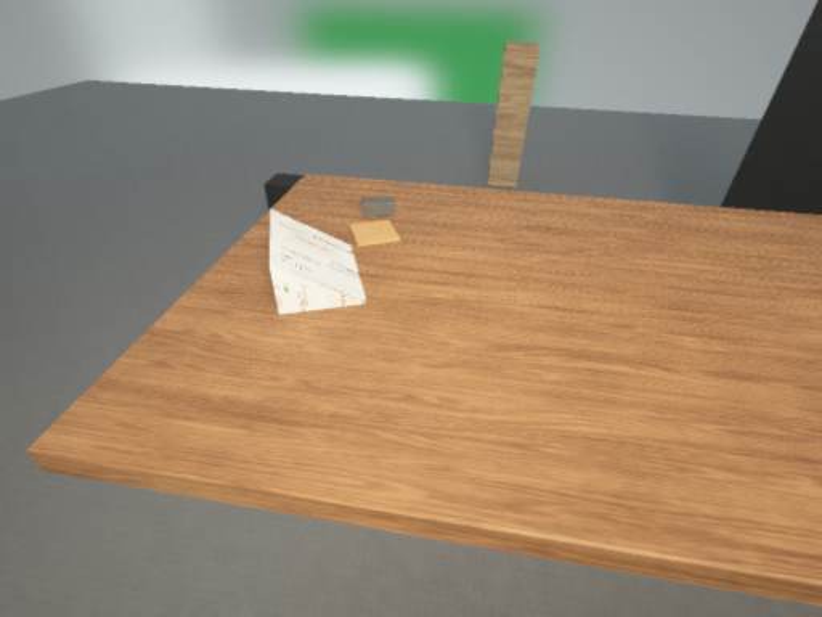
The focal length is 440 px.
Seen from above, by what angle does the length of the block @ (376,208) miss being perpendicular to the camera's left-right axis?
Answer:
82 degrees.
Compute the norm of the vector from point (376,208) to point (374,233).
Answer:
2.5 in.
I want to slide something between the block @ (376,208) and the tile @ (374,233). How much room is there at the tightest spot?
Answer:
0.8 in.
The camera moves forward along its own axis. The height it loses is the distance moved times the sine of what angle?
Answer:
37 degrees.
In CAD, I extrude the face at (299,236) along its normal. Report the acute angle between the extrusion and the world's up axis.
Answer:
33 degrees.
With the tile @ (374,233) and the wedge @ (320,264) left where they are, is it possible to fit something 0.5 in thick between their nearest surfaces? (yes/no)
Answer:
No.
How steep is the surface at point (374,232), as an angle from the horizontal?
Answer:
1 degree.
